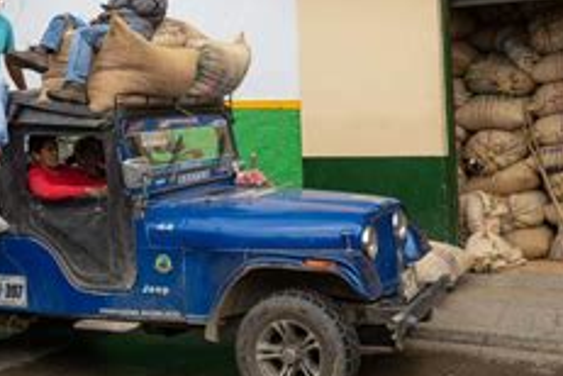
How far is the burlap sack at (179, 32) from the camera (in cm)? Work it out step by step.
Edge pixels: (154, 32), (208, 38)
True span ≈ 36.5 cm
Span in pixels = √((208 - 154)² + (38 - 32)²) = 54 px
Focal length ≈ 990 px
Depth = focal length · true span / span in pixels = 990 · 36.5 / 54 = 669.2 cm
